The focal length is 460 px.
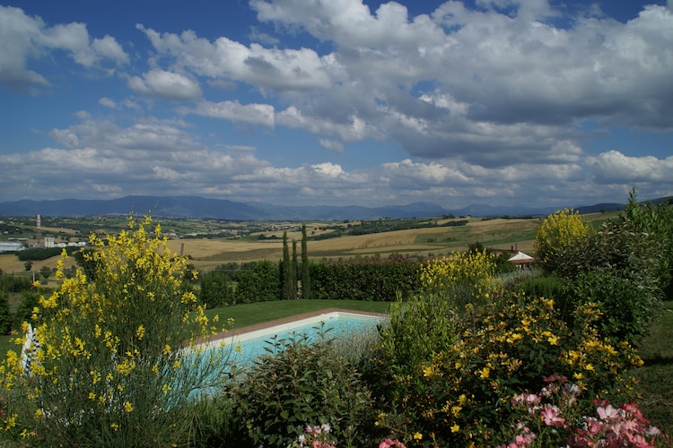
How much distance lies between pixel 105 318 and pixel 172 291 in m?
0.52

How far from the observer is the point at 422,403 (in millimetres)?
3330

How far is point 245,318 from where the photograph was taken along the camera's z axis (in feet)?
43.5

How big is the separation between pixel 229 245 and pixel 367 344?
36549 mm

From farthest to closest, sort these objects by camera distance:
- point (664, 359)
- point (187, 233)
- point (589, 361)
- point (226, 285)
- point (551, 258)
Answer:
point (187, 233)
point (226, 285)
point (551, 258)
point (664, 359)
point (589, 361)

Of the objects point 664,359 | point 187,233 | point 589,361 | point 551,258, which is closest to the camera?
point 589,361

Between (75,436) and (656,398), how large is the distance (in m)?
5.04

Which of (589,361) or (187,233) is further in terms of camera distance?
(187,233)

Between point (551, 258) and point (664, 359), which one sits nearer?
point (664, 359)

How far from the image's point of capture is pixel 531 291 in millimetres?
7953

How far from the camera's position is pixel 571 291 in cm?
656

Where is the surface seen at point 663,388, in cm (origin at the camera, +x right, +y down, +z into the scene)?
(335, 169, 471)

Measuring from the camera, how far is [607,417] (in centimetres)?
203

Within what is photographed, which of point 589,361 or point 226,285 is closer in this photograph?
point 589,361

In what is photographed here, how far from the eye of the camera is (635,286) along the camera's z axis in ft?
21.5

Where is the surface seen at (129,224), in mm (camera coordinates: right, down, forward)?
(-1654, 4, 3678)

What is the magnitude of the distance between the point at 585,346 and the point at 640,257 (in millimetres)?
6093

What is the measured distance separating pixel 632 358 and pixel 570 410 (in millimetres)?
1188

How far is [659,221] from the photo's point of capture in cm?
1066

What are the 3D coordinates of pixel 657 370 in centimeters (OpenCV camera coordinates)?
(374, 171, 536)

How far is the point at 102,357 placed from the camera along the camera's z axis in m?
3.13

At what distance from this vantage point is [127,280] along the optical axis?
11.3 ft

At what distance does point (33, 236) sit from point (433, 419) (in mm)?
47414
